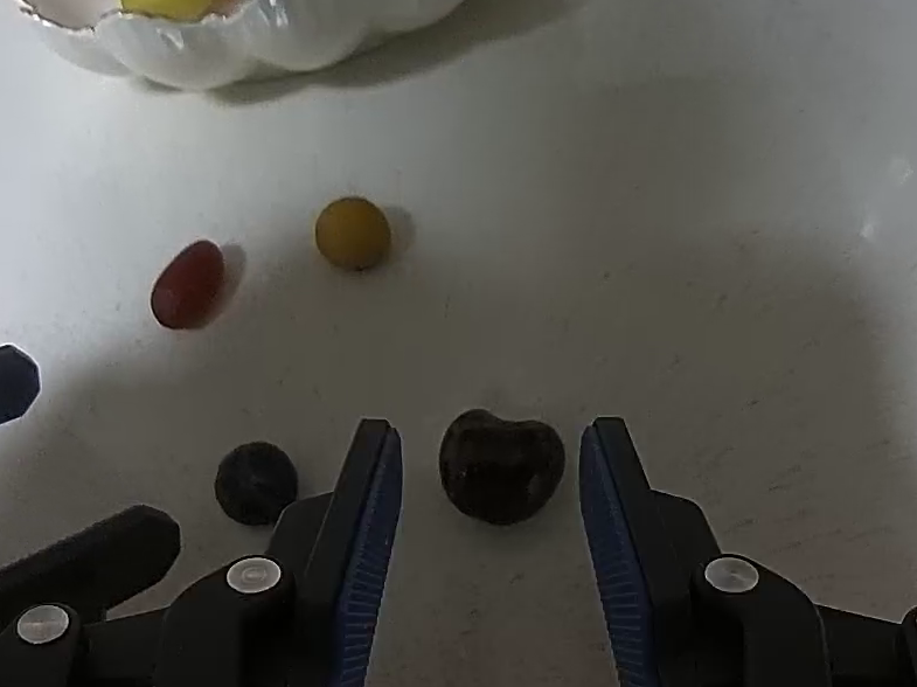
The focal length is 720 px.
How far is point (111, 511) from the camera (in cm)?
17.8
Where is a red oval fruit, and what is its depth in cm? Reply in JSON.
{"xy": [183, 292], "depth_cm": 21.0}
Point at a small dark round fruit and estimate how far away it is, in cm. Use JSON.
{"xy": [255, 483], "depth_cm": 16.8}
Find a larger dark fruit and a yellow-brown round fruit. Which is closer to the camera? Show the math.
Larger dark fruit: pixel (501, 472), depth ≈ 15.6 cm
Yellow-brown round fruit: pixel (352, 229), depth ≈ 21.4 cm
Depths: 15.6 < 21.4
Closer to the camera: larger dark fruit
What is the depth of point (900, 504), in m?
0.157
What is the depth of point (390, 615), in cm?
15.6
